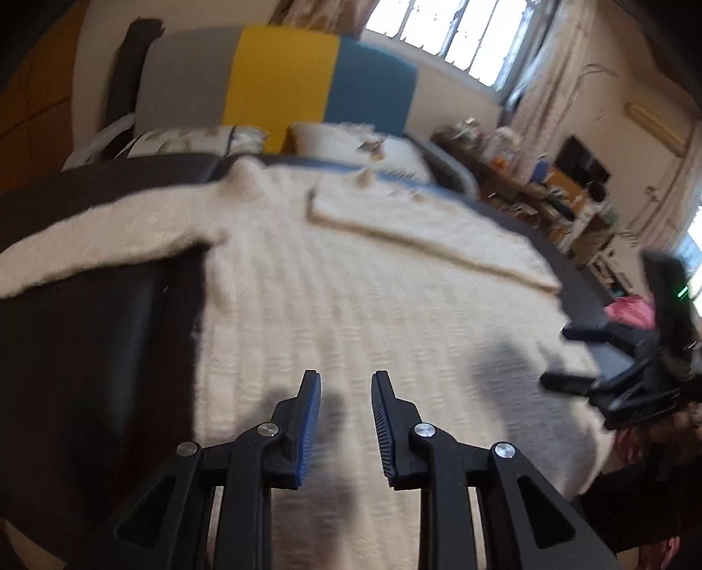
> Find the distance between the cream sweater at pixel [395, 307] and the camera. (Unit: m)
0.217 metres.
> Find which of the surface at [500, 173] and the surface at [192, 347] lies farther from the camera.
The surface at [500, 173].
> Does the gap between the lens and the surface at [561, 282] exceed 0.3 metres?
Yes.
